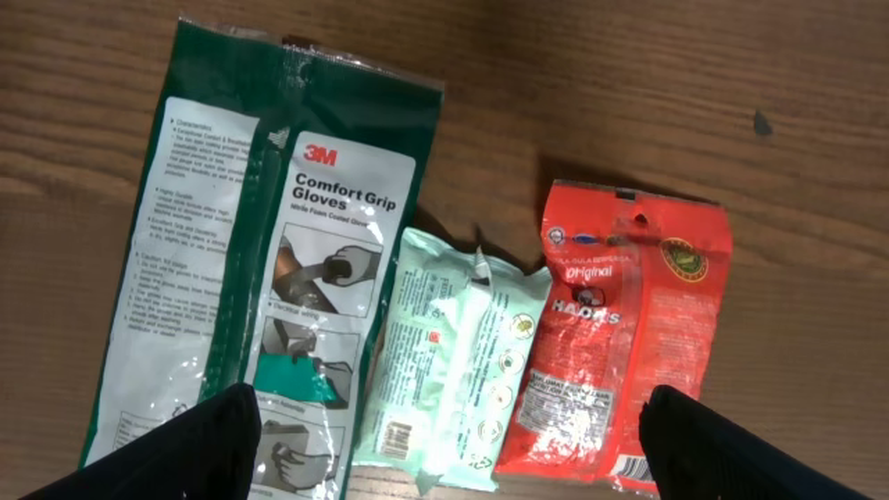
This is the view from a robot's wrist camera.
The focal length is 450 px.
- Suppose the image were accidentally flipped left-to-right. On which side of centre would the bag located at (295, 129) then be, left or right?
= right
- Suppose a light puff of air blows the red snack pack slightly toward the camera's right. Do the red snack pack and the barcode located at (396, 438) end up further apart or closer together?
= further apart
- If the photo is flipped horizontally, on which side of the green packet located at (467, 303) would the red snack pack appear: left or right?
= left
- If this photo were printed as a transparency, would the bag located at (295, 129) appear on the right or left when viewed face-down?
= right
